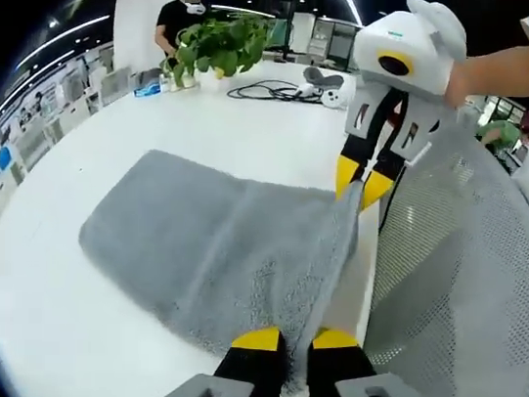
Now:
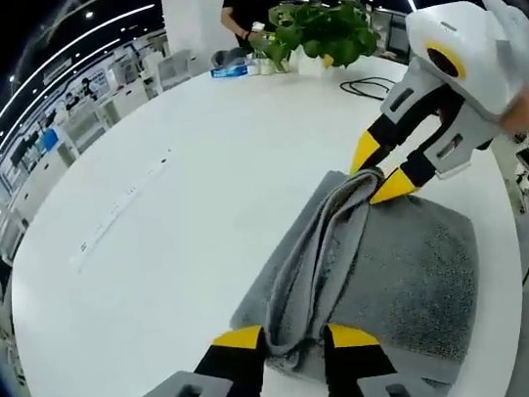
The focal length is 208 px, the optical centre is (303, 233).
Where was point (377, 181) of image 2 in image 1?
moved
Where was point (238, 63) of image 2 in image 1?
[154, 82]
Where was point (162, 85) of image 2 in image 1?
[103, 102]
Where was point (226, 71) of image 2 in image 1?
[145, 91]
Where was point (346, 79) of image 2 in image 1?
[236, 86]
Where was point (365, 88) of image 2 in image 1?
[251, 91]
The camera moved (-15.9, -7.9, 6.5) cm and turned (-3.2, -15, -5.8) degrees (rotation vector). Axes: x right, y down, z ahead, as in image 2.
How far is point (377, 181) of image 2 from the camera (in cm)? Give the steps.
In image 1: it moved, so can't triangulate
Estimated depth ≈ 17.6 cm
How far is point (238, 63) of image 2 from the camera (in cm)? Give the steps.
In image 1: (154, 82)
Lens distortion: too large to triangulate
Estimated depth ≈ 52.7 cm
